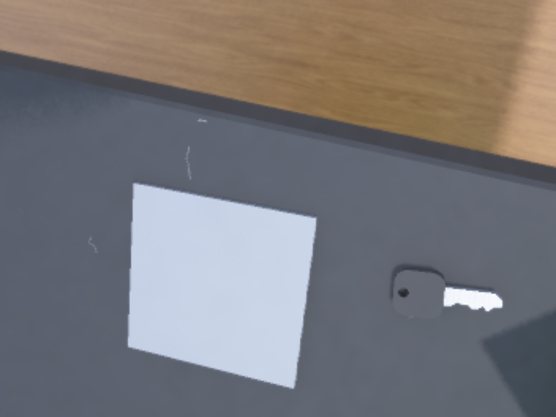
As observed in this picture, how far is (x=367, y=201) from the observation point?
0.286m

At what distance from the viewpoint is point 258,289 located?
308 millimetres

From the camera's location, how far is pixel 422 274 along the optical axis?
28.5 cm

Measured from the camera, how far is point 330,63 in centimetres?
113.4

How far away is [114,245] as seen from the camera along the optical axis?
323 mm

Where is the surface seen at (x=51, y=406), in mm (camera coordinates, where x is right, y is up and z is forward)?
(-111, -97, 360)

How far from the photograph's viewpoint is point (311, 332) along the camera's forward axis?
309 millimetres

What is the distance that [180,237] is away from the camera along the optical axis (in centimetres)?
31.0

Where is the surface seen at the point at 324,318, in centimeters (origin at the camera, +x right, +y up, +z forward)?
(1.9, -4.5, 30.6)

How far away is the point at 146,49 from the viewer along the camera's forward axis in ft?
3.955
